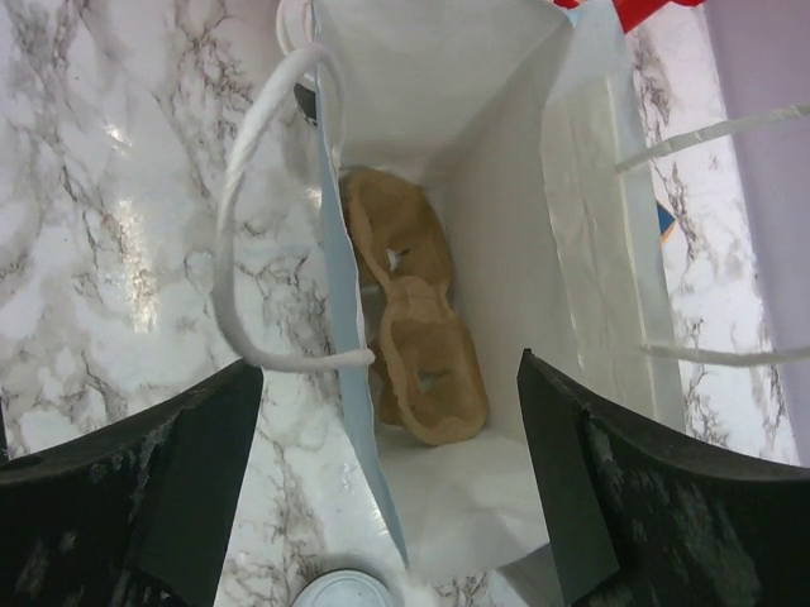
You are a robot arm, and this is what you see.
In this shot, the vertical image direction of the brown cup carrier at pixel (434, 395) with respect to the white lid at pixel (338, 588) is up.
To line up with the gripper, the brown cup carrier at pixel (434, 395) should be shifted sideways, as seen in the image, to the left.
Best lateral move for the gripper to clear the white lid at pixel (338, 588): right.
